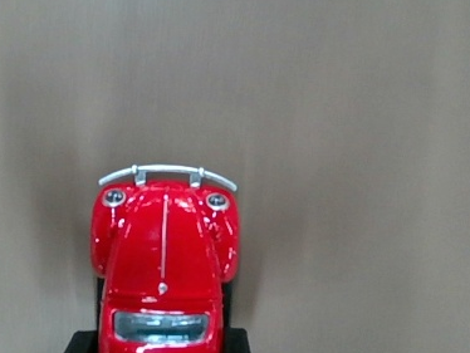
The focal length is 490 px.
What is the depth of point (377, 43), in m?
0.157
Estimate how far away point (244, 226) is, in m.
0.163
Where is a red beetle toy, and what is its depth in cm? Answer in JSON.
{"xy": [166, 226], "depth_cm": 13.5}
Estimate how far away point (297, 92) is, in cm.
15.8
